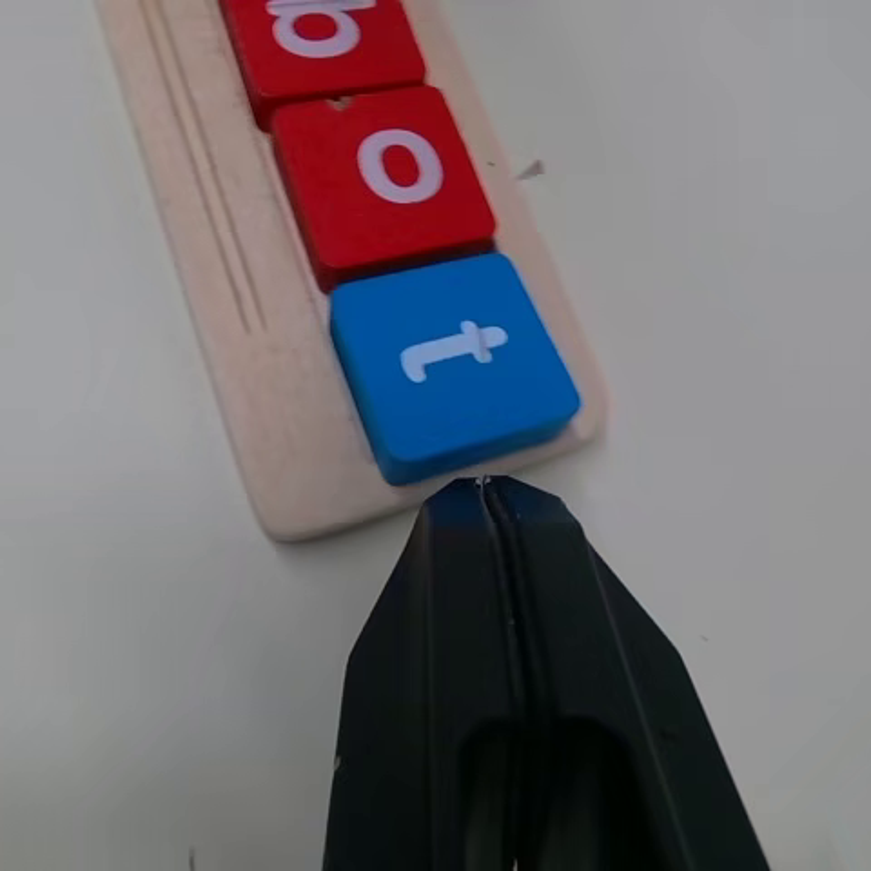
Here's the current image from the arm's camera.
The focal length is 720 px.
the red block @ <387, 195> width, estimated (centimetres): 2.8
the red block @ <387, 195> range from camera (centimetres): 10.4
